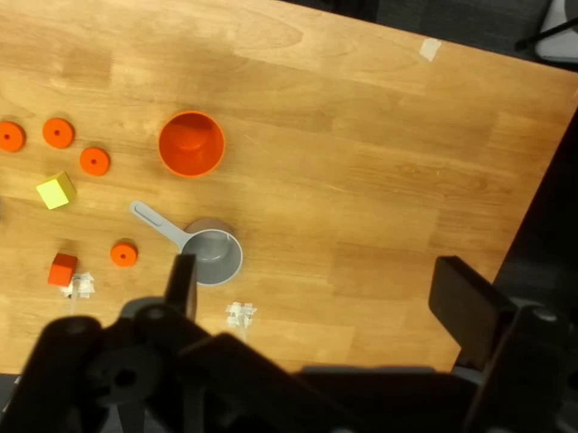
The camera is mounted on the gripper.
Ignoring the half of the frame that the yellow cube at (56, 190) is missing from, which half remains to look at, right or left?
Left.

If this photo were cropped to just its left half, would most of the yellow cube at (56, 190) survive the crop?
Yes.

